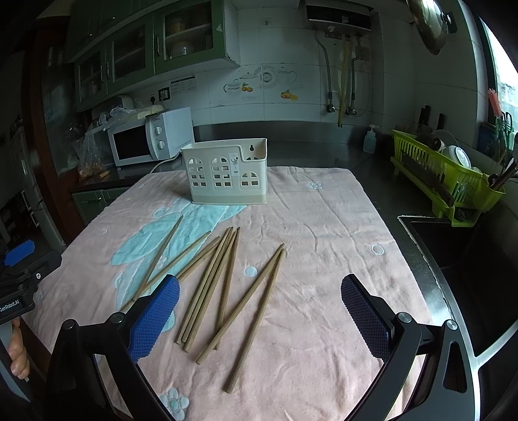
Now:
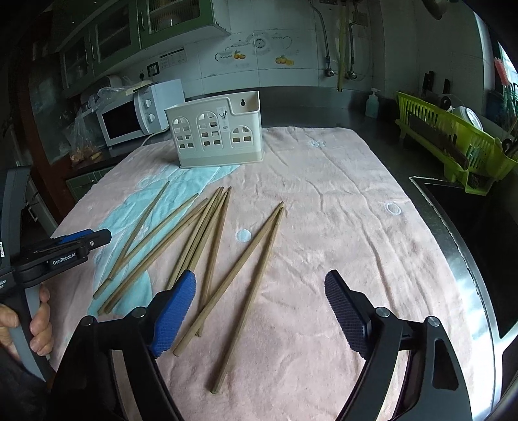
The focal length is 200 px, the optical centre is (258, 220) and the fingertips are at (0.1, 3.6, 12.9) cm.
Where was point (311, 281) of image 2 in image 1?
[304, 309]
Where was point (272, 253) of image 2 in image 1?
[274, 287]
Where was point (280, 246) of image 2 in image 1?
[280, 282]
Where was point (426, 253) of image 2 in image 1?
[402, 287]
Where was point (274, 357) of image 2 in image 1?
[274, 365]
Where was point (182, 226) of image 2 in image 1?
[198, 260]
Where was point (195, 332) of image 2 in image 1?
[213, 346]
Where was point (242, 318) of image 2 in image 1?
[251, 337]
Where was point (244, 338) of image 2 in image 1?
[252, 351]
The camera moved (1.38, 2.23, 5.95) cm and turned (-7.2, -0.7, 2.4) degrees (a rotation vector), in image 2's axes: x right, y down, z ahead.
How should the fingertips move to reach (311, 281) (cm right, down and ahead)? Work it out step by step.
Same point in image 1: (304, 309)
Lens distortion: small
Corrected for the turn = (304, 309) rotated by (7.2, 0.7, -2.4) degrees = (307, 279)
Parallax in x = 307 - 311 = -4 px, too small to triangulate
Estimated depth ≈ 19.4 cm
Right of the camera ≈ 5.5 cm
Down from the camera ≈ 6.2 cm
From the fingertips = (right, down, depth) - fingertips = (5.5, 6.2, 19.4) - (0.1, 3.6, 12.9) = (5.4, 2.6, 6.5) cm
Would closing now pinch that exact spot? no
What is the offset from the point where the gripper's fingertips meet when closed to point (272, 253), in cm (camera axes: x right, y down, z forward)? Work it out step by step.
Same point in image 1: (274, 287)
Lens distortion: small
Corrected for the turn = (274, 287) rotated by (7.2, 0.7, -2.4) degrees = (278, 259)
Parallax in x = 278 - 272 = 6 px, too small to triangulate
Estimated depth ≈ 22.7 cm
Right of the camera = (x - centre x) · depth / focal length = (272 - 258) · 22.7 / 200 = 1.6 cm
Down from the camera = (y - centre y) · depth / focal length = (253 - 220) · 22.7 / 200 = 3.7 cm
From the fingertips = (right, down, depth) - fingertips = (1.6, 3.7, 22.7) - (0.1, 3.6, 12.9) = (1.5, 0.1, 9.8) cm
Would closing now pinch that exact spot? no
